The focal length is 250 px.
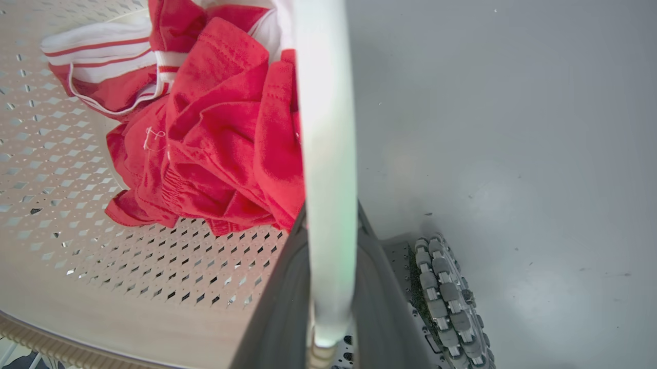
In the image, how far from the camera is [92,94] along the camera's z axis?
0.766 feet

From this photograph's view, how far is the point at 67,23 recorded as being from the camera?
205 millimetres

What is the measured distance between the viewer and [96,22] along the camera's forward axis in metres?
0.207

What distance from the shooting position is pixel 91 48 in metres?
0.217

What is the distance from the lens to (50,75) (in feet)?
0.736

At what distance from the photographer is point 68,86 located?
0.230 meters

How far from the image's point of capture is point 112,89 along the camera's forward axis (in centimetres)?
22.9

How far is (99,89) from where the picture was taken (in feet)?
0.760

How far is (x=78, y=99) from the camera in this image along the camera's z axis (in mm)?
240
